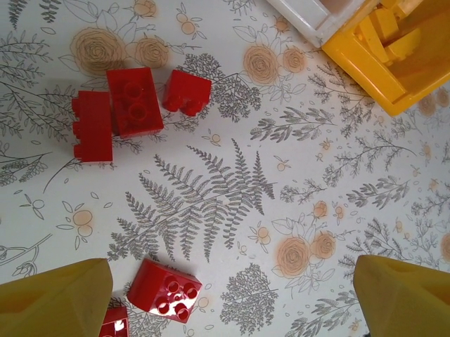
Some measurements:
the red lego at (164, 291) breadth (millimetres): 33
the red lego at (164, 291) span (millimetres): 50
